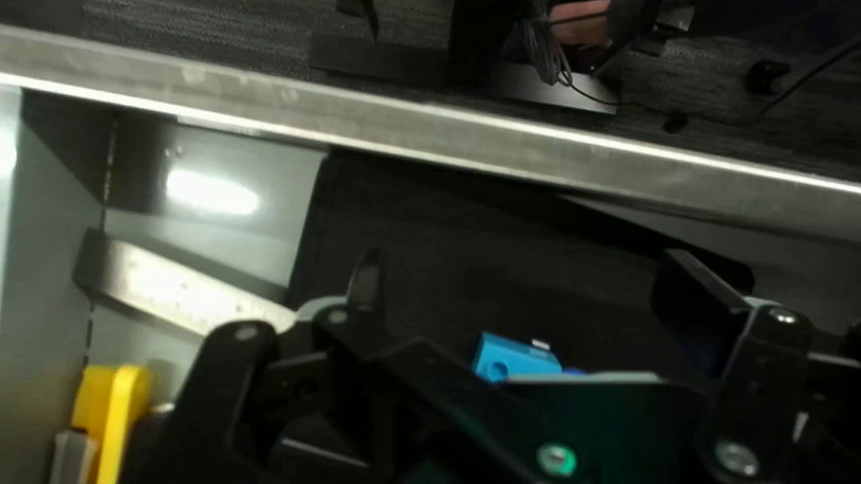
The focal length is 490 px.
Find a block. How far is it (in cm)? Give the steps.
Location: (514, 357)
Endpoints: (475, 355), (584, 371)
Size in the image = √((584 - 475)² + (371 - 355)²) = 110 px
Physical size ≈ 5.3 cm
Distance = focal length · physical size / size in the image = 490 · 5.3 / 110 = 23.6 cm
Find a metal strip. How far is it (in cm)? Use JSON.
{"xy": [181, 285], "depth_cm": 22.8}
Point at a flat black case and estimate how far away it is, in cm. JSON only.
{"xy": [471, 229], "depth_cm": 22.5}
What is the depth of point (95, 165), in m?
0.233
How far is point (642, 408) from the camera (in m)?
0.088
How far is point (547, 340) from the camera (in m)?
0.228
